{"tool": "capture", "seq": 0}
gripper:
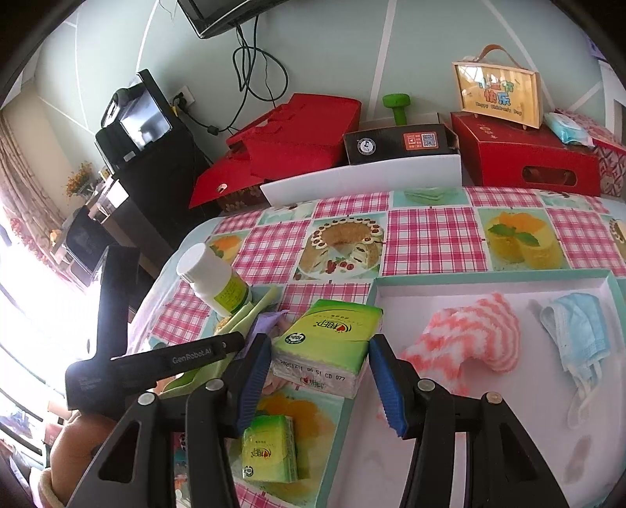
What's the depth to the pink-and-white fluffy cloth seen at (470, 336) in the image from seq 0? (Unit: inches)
5
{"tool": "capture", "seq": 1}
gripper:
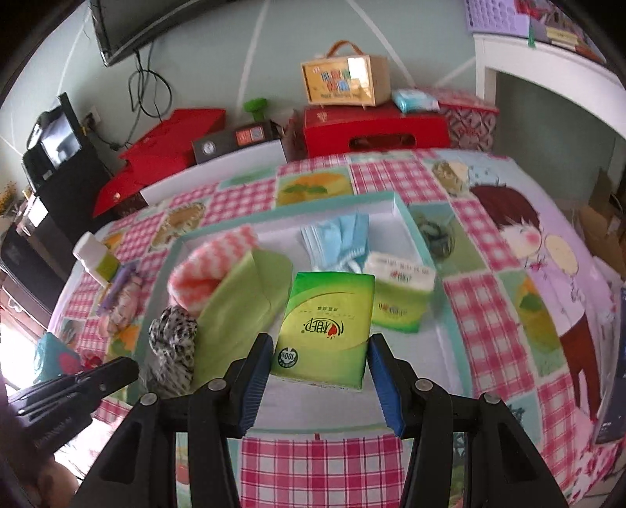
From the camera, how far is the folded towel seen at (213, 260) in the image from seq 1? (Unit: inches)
8
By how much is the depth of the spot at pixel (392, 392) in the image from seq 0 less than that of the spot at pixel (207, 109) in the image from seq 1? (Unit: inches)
19
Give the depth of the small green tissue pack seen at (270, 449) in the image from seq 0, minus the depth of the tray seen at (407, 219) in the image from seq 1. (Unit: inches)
-3
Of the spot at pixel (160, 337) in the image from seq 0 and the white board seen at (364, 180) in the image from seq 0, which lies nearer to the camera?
spot at pixel (160, 337) in the image from seq 0
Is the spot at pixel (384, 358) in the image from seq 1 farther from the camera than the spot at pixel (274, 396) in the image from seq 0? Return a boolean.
False
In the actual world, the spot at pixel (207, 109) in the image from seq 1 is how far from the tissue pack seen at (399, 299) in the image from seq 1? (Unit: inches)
31
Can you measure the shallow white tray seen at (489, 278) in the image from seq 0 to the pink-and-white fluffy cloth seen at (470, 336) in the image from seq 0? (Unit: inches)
3
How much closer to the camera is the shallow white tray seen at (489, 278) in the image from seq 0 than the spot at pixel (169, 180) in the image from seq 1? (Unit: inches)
11
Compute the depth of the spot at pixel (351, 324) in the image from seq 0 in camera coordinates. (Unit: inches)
5
